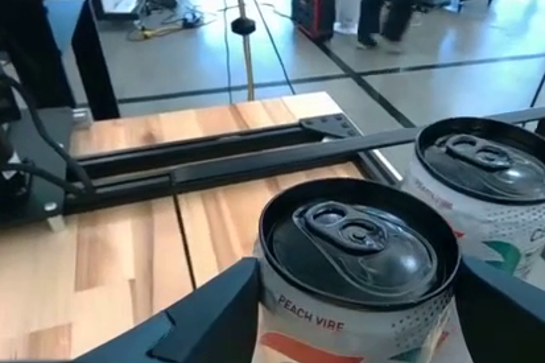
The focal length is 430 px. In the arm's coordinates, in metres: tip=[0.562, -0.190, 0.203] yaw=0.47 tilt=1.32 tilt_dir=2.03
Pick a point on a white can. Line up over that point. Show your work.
White can: at (359, 304)
Where the gripper would land: (362, 271)
Error right in the picture ~ -0.002 m
Error up in the picture ~ -0.015 m
Picture right, in the arm's axes = (cos(yaw), sin(yaw)) = (cos(0.47), sin(0.47)) = (0.892, 0.453)
Picture up, in the arm's axes = (-sin(yaw), cos(yaw)) = (-0.453, 0.892)
Move = error right * picture right + error up * picture up = -0.002 * (0.892, 0.453) + (-0.015) * (-0.453, 0.892) = (0.005, -0.014) m
New position = tip + move = (0.562, -0.190) + (0.005, -0.014) = (0.567, -0.204) m
Distance to move = sqrt(0.005**2 + (-0.014)**2) = 0.015 m
Lined up to begin with (within 0.02 m)? 0.015 < 0.02, so yes
